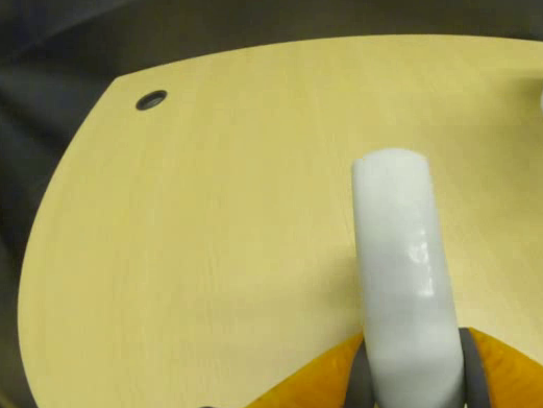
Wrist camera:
Compared with the surface at <236, 206>, is the surface at <257, 274> farther from the camera? Return a boolean. False
Is the surface at <256, 156> less than 24cm away from where the picture was taken? Return a boolean. False
If I'm looking through this camera, how far away is the surface at <502, 287> in cm? No need to be exact. About 21cm.
Ranking the surface at <468, 333> and the surface at <494, 392> by distance from the camera, which comes out farther? The surface at <468, 333>.
